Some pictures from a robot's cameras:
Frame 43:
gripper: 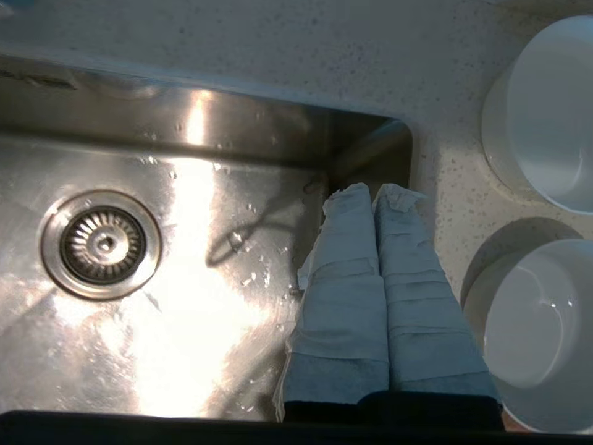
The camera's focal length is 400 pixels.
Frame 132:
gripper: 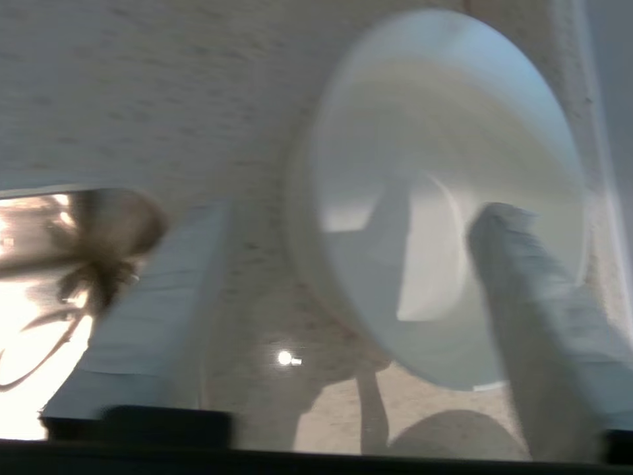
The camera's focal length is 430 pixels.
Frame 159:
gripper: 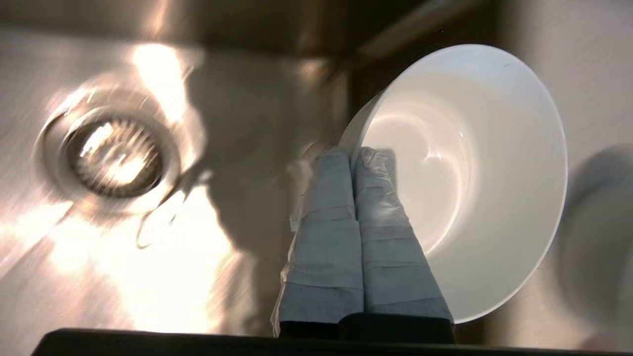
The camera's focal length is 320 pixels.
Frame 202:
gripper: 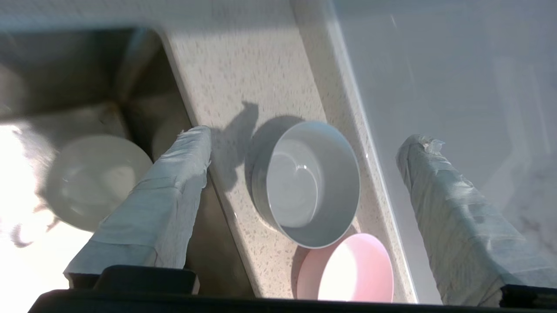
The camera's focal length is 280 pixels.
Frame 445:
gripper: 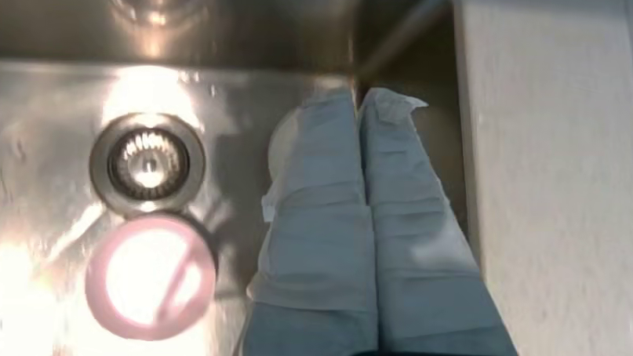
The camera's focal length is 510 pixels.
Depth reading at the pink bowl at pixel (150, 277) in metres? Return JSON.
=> {"result_m": 0.550}
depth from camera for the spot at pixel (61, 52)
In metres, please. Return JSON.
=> {"result_m": 0.519}
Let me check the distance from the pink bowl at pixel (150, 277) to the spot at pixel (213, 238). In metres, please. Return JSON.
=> {"result_m": 0.078}
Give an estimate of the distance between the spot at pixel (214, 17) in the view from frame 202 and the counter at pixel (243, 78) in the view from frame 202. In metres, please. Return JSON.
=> {"result_m": 0.070}
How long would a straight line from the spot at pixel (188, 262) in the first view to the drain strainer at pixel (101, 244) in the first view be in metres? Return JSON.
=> {"result_m": 0.097}
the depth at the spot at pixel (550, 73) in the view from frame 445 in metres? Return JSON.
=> {"result_m": 0.427}
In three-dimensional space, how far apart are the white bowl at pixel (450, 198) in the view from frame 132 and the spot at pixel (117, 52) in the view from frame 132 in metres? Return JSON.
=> {"result_m": 0.140}
